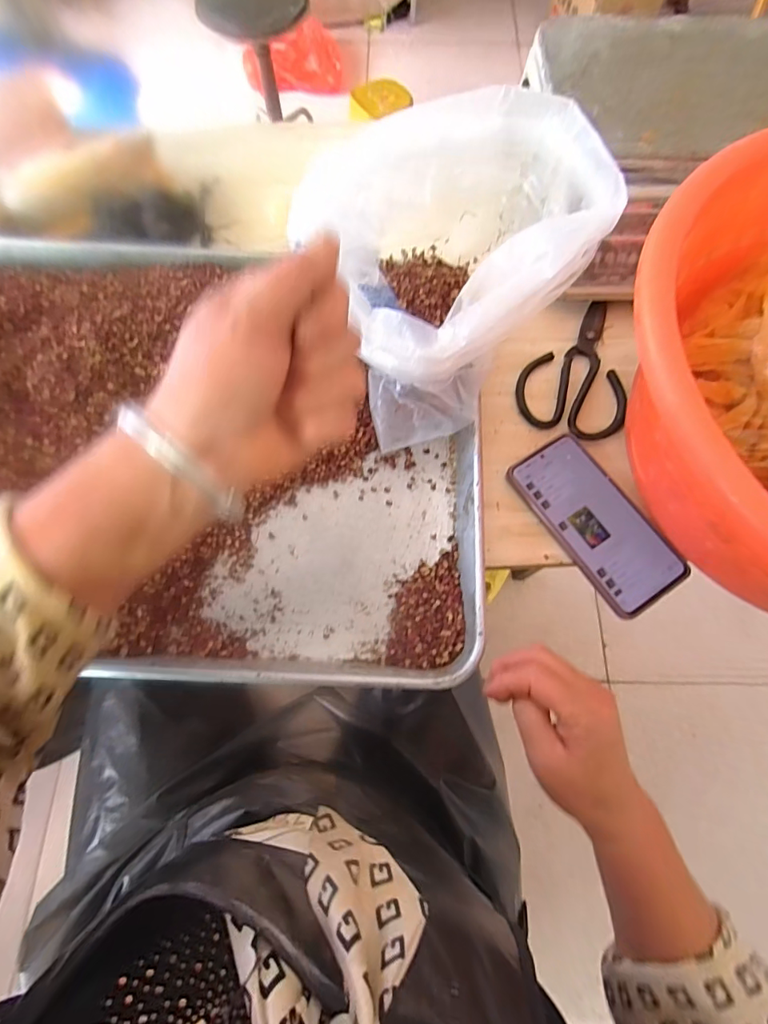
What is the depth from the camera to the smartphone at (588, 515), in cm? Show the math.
Edges: (537, 451), (660, 599)
Physical size across the view ~ 17.0 cm
Apparent size = sqrt((660 - 537)**2 + (599 - 451)**2) = 192 px
Focal length ~ 460 px
Distance = focal length * physical size / apparent size = 460 * 17.0 / 192 = 40.7 cm
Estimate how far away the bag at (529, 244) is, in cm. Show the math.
Edges: (350, 307), (626, 184)
Physical size across the view ~ 25.5 cm
Apparent size = sqrt((626 - 350)**2 + (307 - 184)**2) = 302 px
Distance = focal length * physical size / apparent size = 460 * 25.5 / 302 = 38.8 cm
